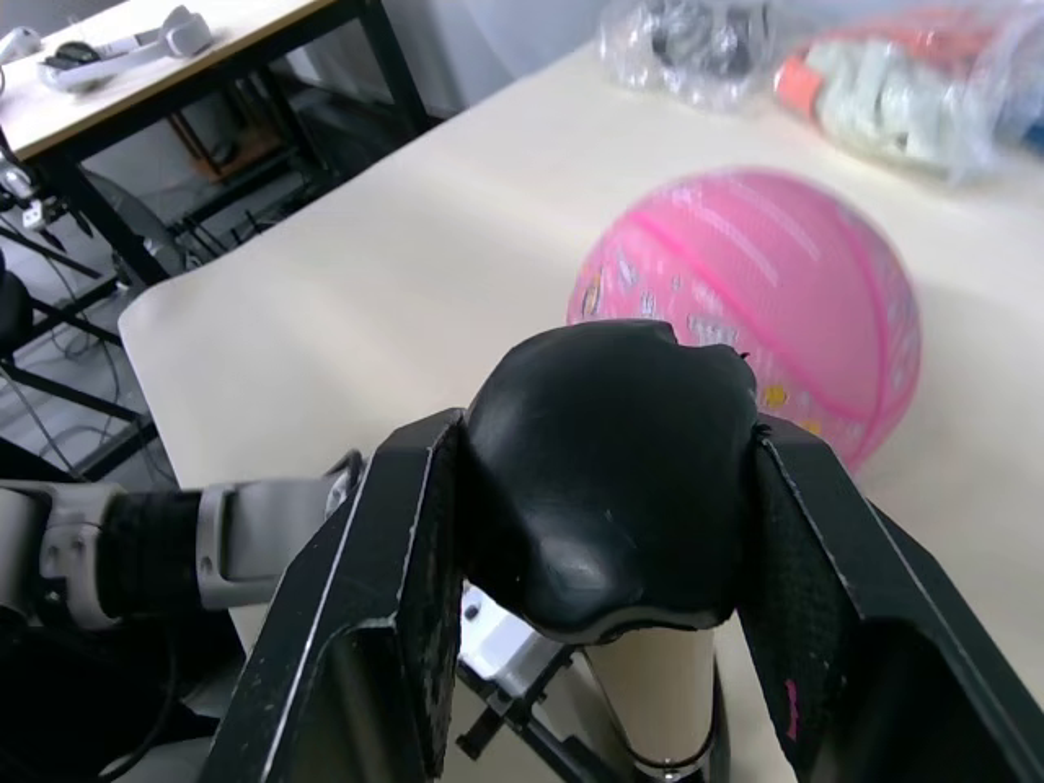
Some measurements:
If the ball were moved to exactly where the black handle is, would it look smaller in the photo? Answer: no
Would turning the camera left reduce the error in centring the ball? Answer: no
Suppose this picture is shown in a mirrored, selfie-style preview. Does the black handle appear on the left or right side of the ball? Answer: right
